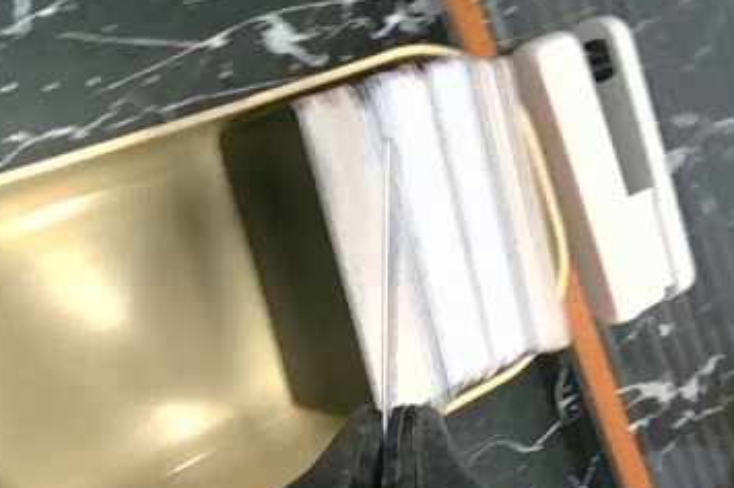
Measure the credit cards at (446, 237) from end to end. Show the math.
Real span ≈ 8.4 cm
Edges: (401, 71), (485, 377)
Span in the image = √((485 − 401)² + (377 − 71)²) = 317 px
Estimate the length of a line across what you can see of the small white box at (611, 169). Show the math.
Real span ≈ 10.0 cm
Edges: (568, 33), (655, 306)
Span in the image = √((655 − 568)² + (306 − 33)²) = 287 px
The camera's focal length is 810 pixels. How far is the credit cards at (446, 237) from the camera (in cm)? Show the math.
Distance from the camera = focal length × real span / span in the image = 810 × 8.4 / 317 = 21.5 cm
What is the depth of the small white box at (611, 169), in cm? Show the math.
Distance from the camera = focal length × real span / span in the image = 810 × 10.0 / 287 = 28.2 cm
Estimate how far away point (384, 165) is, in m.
0.205
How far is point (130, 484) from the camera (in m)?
0.232
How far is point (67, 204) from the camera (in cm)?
21.7
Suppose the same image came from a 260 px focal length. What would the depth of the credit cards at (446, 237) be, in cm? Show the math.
Distance from the camera = focal length × real span / span in the image = 260 × 8.4 / 317 = 6.9 cm
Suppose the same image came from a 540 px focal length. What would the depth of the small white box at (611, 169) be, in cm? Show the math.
Distance from the camera = focal length × real span / span in the image = 540 × 10.0 / 287 = 18.8 cm
